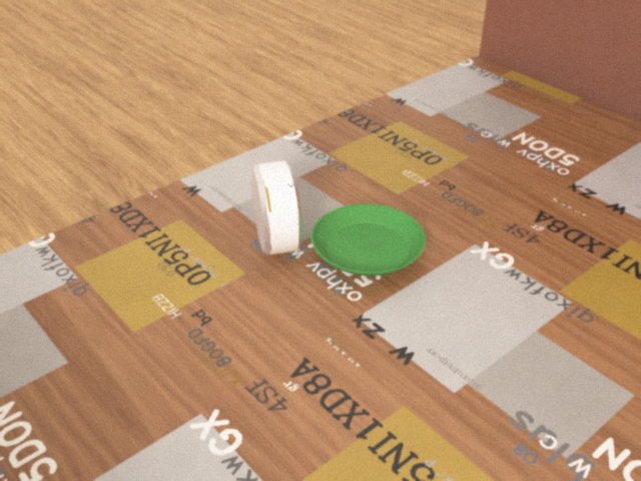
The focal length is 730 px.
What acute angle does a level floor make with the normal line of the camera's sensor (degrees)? ~38 degrees.
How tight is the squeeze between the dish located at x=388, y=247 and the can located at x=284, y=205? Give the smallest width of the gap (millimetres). ~10 millimetres.
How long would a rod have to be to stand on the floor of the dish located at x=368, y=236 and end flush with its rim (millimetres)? ~14 millimetres.
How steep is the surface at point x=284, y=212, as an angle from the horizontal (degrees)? ~62 degrees.
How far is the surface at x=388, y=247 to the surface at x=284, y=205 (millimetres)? ~118 millimetres.
